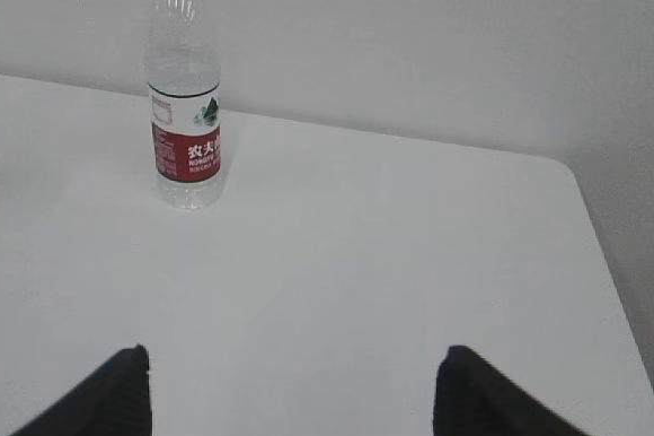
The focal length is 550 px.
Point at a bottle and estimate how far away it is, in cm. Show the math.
Position in the image: (182, 59)
Edges: (151, 106), (218, 100)
Span in the image = sqrt((218 - 151)^2 + (106 - 100)^2) = 67 px
Real span ≈ 5.8 cm
Distance = focal length * real span / span in the image = 550 * 5.8 / 67 = 47.6 cm
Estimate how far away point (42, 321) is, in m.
0.430
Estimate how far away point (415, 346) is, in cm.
44.7
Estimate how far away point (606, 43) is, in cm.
58.4
